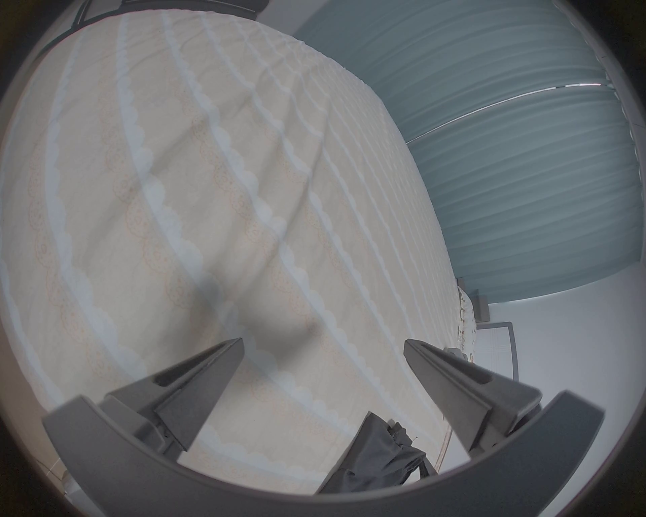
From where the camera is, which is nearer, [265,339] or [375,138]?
[265,339]

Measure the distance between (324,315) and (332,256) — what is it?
6.9 centimetres

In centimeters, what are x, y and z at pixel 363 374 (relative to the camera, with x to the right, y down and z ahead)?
(5.6, 15.8, 20.8)

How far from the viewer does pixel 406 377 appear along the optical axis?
0.983 feet

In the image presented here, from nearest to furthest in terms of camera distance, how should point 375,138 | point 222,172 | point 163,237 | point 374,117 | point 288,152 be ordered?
1. point 163,237
2. point 222,172
3. point 288,152
4. point 375,138
5. point 374,117

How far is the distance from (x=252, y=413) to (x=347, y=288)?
0.541ft

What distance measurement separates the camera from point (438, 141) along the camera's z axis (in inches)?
39.73

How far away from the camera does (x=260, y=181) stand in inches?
6.05

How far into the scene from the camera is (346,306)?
20.8cm

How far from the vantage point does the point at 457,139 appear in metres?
0.923

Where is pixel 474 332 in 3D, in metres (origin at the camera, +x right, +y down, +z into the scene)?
(1.270, 0.611, 1.096)

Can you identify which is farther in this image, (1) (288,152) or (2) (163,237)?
(1) (288,152)

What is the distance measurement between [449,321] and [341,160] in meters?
0.890

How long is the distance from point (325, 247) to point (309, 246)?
0.082 feet

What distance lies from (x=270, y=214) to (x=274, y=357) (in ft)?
0.417

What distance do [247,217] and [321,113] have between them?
0.262 metres

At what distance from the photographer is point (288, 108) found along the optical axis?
200mm

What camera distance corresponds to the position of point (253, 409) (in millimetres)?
108

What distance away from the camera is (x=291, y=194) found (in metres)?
0.177

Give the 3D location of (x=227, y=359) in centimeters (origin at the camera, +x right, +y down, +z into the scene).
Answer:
(-4.7, 4.9, 7.2)

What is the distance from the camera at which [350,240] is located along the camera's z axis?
241 millimetres

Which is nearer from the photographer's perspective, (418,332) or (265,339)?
(265,339)

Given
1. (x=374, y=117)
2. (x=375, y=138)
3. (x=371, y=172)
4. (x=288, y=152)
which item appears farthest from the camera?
(x=374, y=117)
